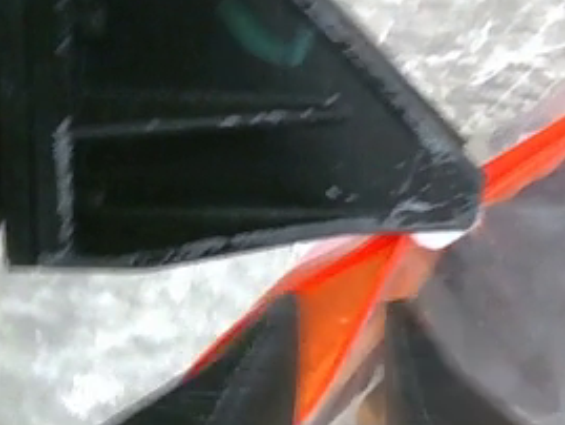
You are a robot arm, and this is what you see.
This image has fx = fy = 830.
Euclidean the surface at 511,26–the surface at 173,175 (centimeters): 34.5
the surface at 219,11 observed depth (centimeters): 13.4
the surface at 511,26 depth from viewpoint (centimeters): 44.1
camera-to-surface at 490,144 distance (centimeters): 43.2
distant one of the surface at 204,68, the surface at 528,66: surface at 528,66
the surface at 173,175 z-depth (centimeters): 14.2
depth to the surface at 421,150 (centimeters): 15.3
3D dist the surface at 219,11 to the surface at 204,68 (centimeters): 1.0
